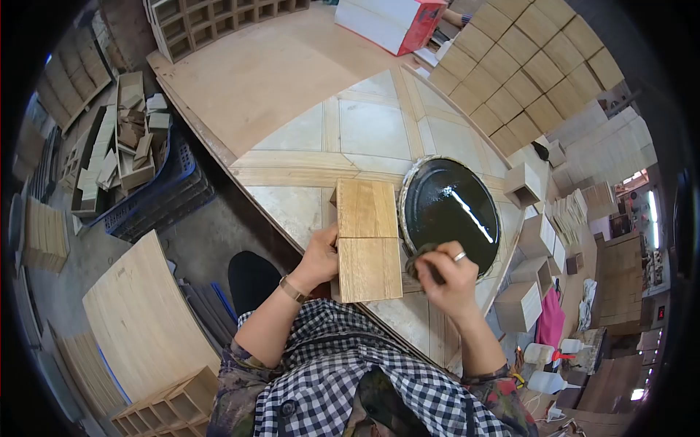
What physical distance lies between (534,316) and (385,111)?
616mm

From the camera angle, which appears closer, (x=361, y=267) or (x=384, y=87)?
(x=361, y=267)

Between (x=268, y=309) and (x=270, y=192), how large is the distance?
20.2 cm

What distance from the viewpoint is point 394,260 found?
310 mm

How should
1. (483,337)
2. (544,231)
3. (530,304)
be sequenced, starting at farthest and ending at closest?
(544,231) > (530,304) > (483,337)

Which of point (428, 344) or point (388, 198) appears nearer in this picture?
point (388, 198)

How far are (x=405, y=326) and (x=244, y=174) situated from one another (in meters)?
0.414

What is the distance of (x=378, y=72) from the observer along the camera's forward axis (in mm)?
535

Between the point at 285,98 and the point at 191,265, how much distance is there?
0.925 meters

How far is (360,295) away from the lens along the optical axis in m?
0.287

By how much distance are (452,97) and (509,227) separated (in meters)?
0.419

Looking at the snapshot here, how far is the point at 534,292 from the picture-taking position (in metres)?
0.374

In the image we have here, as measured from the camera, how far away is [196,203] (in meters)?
0.958

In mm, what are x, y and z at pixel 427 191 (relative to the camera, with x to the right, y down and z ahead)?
(162, -67, 447)

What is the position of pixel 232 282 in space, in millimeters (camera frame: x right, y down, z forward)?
(-315, 160, 532)

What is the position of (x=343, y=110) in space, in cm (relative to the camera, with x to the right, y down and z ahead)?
(-1.5, -25.7, 46.7)

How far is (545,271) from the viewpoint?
0.401 metres

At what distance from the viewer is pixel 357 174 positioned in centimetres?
43.2

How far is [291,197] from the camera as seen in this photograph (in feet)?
1.275

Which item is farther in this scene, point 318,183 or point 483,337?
point 318,183

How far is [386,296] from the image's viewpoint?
11.64 inches

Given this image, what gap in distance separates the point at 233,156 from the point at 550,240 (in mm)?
819

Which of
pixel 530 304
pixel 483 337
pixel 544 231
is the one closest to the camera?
pixel 483 337
